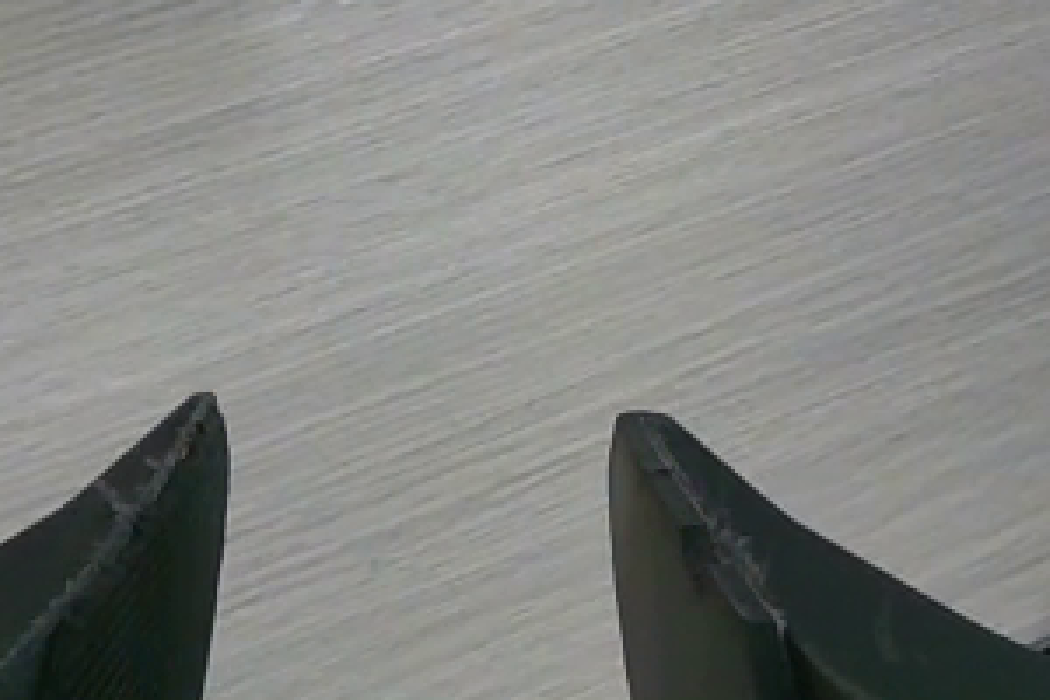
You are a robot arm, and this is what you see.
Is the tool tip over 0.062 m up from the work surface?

yes

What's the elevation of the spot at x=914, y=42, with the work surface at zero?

The spot at x=914, y=42 is 0.000 m above the work surface.

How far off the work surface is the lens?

The lens's height over the work surface is 0.267 m.

